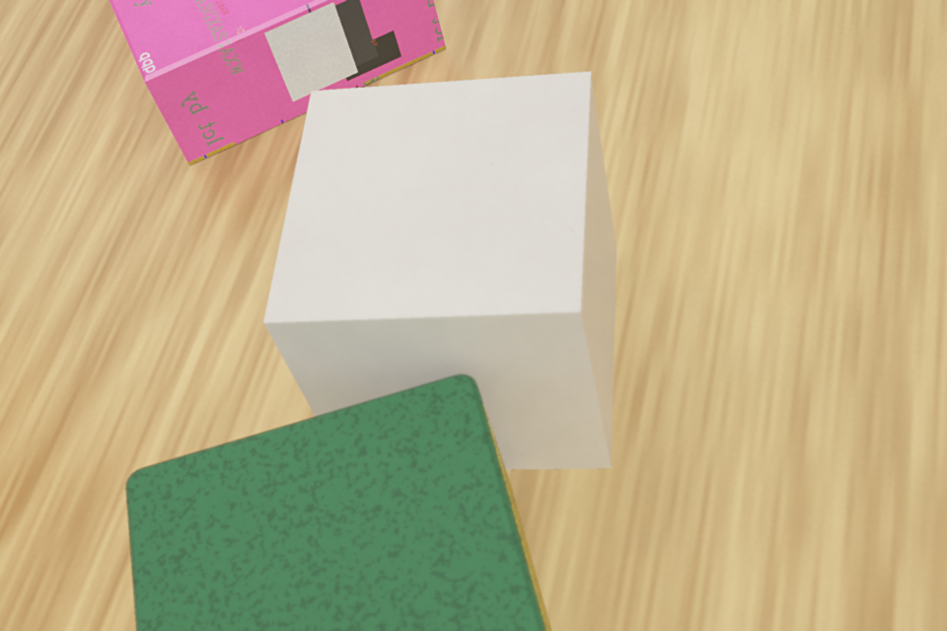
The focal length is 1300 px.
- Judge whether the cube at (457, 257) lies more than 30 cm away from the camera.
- no
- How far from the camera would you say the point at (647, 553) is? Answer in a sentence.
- Measured from the camera, the point at (647, 553) is 23.5 cm away.
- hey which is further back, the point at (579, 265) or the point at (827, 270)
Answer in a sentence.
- Between the point at (579, 265) and the point at (827, 270), the one lying at greater depth is the point at (827, 270).
